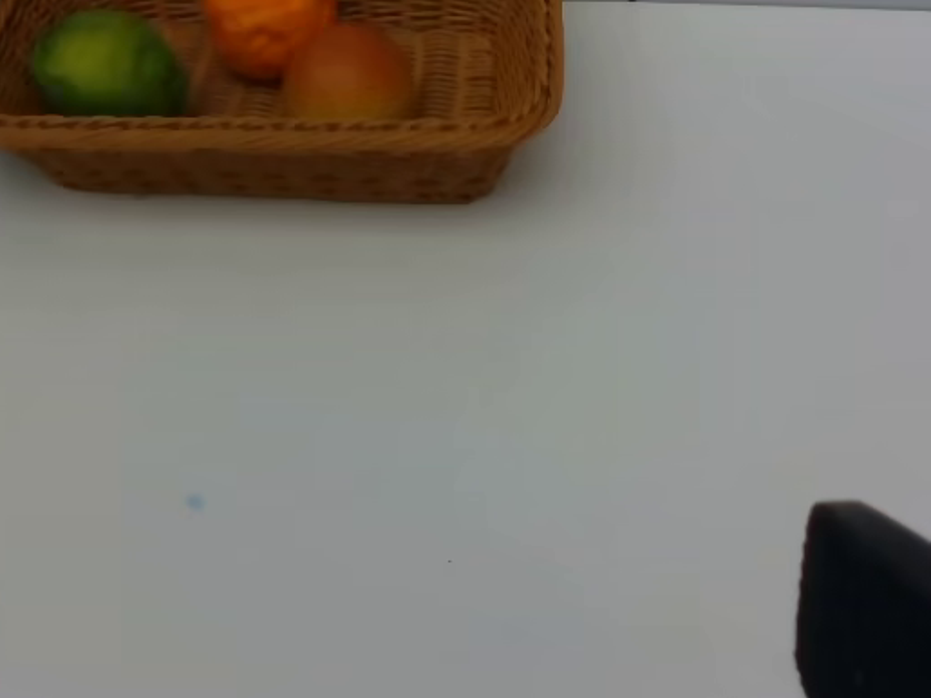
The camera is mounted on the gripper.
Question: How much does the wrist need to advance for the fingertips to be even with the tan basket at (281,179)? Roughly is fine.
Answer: approximately 17 inches

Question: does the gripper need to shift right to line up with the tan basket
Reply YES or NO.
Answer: NO

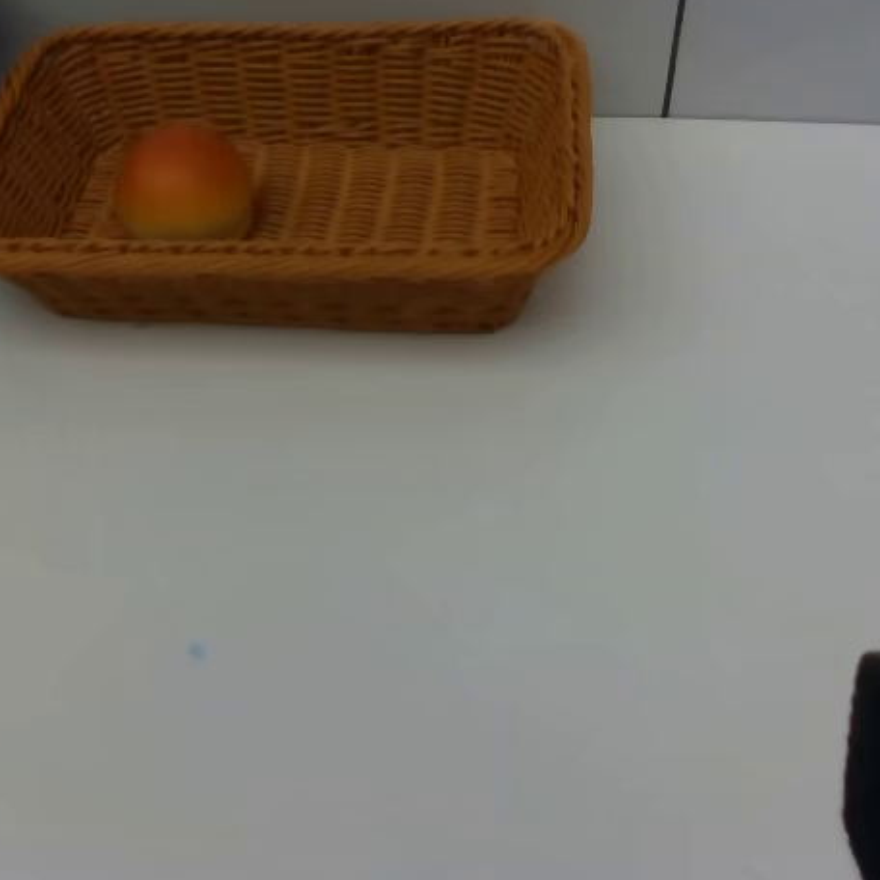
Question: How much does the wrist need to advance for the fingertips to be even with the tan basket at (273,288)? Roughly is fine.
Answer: approximately 17 inches

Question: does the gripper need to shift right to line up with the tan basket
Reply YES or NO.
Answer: NO

